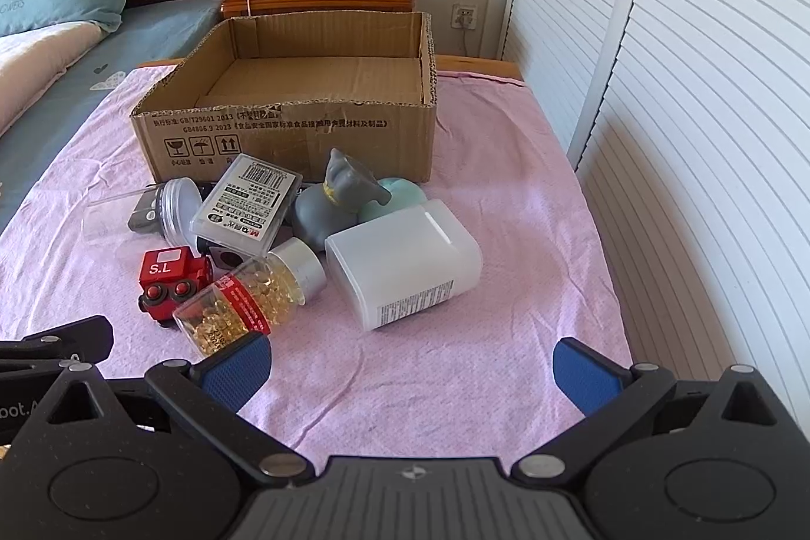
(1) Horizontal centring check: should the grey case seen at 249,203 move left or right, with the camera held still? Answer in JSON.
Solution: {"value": "right"}
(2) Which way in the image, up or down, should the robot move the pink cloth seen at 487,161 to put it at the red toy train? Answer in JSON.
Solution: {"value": "down"}
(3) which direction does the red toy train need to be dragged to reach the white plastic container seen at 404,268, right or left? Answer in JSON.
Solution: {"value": "right"}
